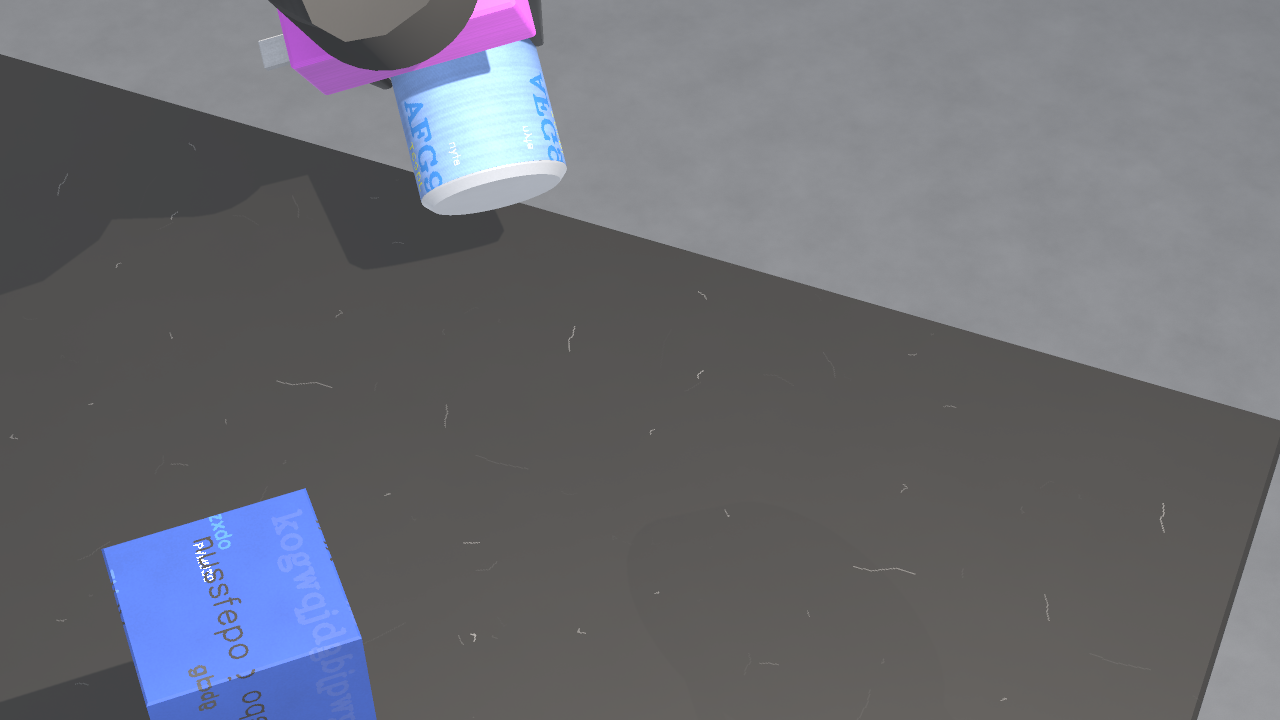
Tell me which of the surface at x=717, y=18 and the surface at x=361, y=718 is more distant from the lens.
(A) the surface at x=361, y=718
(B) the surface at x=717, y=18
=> B
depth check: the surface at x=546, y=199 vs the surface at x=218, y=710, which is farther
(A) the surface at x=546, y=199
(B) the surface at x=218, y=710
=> A
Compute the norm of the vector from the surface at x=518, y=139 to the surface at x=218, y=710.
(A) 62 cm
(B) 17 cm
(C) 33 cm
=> C
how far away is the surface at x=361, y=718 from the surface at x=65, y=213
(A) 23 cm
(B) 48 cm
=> B
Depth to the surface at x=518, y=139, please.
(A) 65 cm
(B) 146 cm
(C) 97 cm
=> C
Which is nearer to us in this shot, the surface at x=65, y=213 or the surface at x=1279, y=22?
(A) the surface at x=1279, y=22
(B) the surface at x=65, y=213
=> B
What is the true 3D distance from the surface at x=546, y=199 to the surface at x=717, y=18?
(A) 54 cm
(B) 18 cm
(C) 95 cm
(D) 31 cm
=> D
